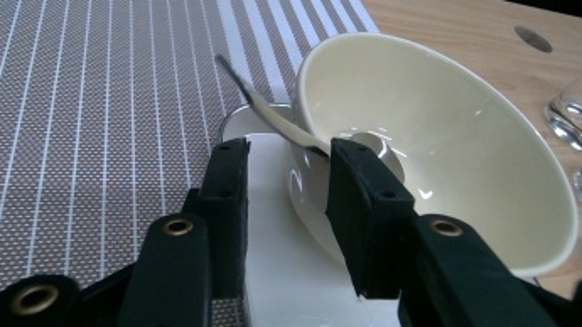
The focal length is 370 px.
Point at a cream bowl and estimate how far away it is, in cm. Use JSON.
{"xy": [442, 140], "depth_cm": 19.9}
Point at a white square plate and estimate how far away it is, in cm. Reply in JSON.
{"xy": [275, 275], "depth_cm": 16.2}
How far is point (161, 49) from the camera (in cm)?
23.0
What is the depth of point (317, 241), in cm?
17.8
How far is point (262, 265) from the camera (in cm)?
16.3
